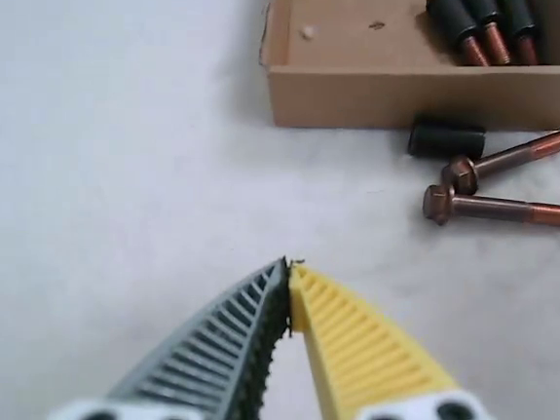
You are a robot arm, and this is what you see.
Depth of the cardboard box from the viewer? No need to be exact.
=> Maybe 287 millimetres.
Estimate the loose black sleeve's real width, not how big it looks in the image. No need to be exact.
=> That'd be about 24 millimetres.
How long does the loose black sleeve measure from end to end? No need to be exact.
=> Looks like 47 millimetres.
Please report the distance between the lens and the loose black sleeve. No need to be exact.
=> I'd estimate 287 millimetres.
